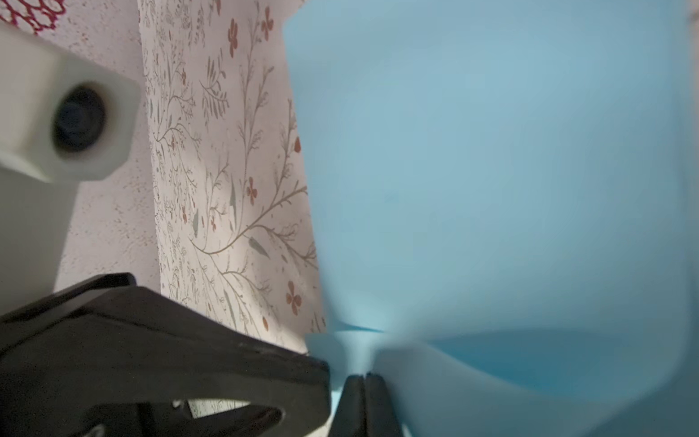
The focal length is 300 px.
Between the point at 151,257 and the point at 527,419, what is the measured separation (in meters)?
0.668

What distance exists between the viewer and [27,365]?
74 millimetres

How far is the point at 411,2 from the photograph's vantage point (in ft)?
0.232

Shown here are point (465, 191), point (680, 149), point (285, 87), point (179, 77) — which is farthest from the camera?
point (179, 77)

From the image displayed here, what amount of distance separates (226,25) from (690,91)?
20.0 cm

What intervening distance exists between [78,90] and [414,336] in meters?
0.106

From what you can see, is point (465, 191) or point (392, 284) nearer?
point (465, 191)

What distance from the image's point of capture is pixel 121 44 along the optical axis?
50.0 centimetres

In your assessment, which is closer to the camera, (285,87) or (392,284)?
(392,284)

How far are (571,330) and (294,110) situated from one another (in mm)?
112

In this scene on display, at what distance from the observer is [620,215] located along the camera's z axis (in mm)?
45

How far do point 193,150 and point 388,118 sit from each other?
23.7cm

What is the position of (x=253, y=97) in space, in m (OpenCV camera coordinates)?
(-0.048, -0.057, 0.156)

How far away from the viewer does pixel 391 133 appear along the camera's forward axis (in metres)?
0.080

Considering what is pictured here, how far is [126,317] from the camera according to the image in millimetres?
99

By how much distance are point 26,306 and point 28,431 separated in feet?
0.144

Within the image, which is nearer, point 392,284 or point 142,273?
point 392,284

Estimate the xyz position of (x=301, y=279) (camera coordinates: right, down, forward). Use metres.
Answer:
(-0.020, 0.025, 0.132)

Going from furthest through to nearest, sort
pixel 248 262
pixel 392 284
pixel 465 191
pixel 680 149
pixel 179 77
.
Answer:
1. pixel 179 77
2. pixel 248 262
3. pixel 392 284
4. pixel 465 191
5. pixel 680 149

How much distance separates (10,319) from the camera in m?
0.095

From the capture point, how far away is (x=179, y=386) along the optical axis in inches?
3.34

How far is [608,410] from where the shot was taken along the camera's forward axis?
1.87 inches

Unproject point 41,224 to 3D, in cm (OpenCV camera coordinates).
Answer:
(-9.3, 0.2, 9.8)
